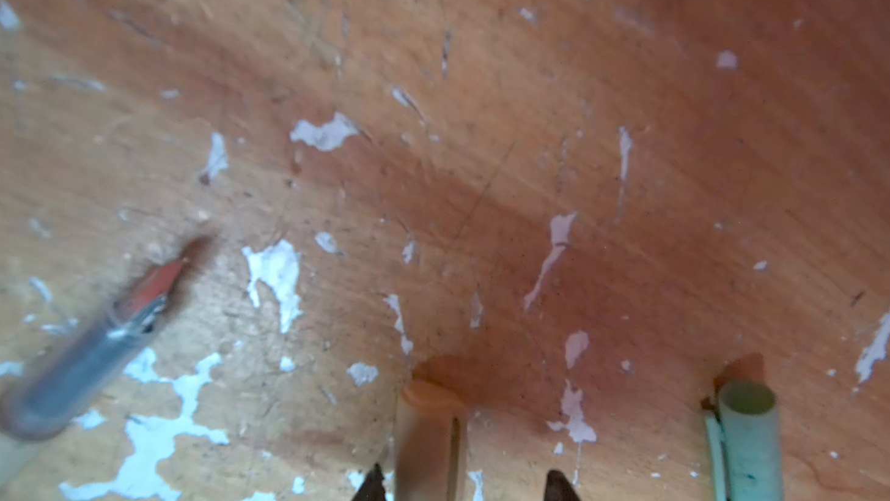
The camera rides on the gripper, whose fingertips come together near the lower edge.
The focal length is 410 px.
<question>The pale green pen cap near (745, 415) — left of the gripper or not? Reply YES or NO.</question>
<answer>NO</answer>
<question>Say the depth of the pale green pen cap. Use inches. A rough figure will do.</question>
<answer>4 in</answer>
